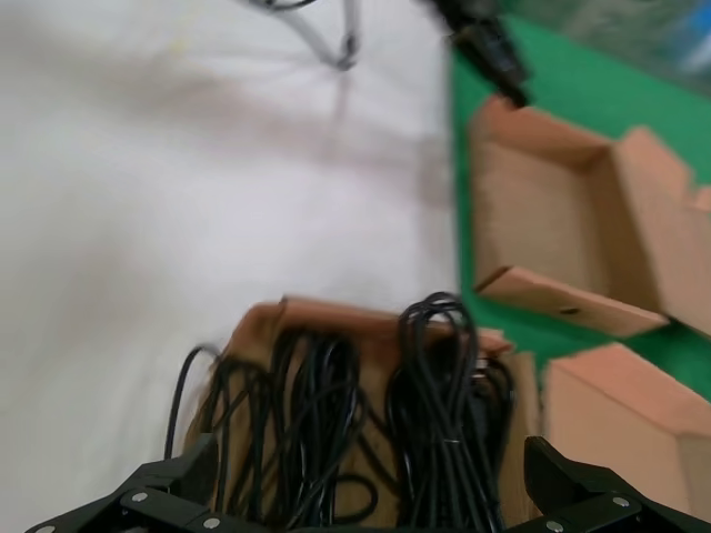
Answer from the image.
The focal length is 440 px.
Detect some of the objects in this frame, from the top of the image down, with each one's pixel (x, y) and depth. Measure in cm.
- open cardboard box: [574, 224]; 51.2 cm
- open cardboard box: [373, 333]; 35.2 cm
- open cardboard box: [609, 406]; 36.9 cm
- black coiled cable: [310, 409]; 29.6 cm
- black coiled cable: [448, 423]; 29.5 cm

